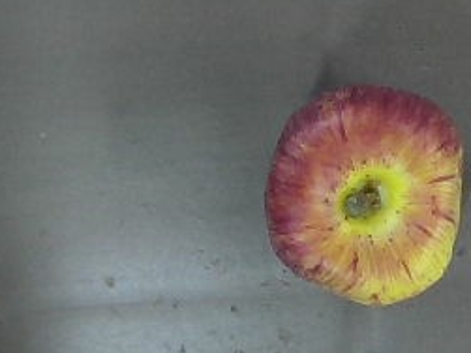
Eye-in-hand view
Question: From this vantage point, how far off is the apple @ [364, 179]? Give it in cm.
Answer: ~26.6cm.

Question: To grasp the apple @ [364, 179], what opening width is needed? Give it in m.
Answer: ~0.058m.

